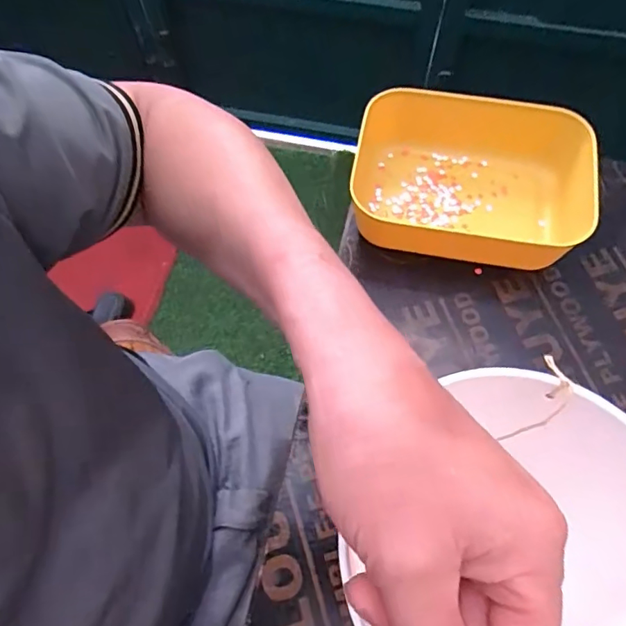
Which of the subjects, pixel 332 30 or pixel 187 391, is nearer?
pixel 187 391

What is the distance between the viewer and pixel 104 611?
0.348 m

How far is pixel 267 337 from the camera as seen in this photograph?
1261 mm

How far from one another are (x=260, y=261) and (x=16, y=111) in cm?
14.3

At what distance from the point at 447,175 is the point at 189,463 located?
0.366m

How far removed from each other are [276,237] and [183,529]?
319mm

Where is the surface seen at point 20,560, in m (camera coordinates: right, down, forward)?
(-0.173, 0.146, 0.293)

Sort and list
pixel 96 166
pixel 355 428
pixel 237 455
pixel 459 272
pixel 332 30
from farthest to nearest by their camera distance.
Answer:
pixel 332 30 → pixel 237 455 → pixel 459 272 → pixel 96 166 → pixel 355 428

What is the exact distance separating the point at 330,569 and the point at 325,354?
0.732 ft

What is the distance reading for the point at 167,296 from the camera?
55.31 inches

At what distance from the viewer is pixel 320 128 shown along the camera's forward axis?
1.572 m

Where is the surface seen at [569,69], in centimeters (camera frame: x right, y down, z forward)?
(64.4, -61.3, 127.2)

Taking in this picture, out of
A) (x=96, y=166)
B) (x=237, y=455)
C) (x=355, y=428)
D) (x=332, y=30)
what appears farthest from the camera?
(x=332, y=30)

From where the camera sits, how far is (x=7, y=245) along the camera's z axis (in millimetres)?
251

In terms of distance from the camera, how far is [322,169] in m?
1.618

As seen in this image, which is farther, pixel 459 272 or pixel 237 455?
pixel 237 455

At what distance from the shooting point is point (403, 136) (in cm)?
47.7

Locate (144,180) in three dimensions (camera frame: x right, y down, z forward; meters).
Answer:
(-0.102, -0.080, 0.304)

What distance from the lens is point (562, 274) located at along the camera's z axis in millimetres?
433

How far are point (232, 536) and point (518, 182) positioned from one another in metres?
0.448

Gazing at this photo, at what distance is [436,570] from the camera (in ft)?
0.537

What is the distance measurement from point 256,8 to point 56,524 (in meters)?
1.234

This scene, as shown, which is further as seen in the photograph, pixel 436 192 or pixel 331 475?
pixel 436 192
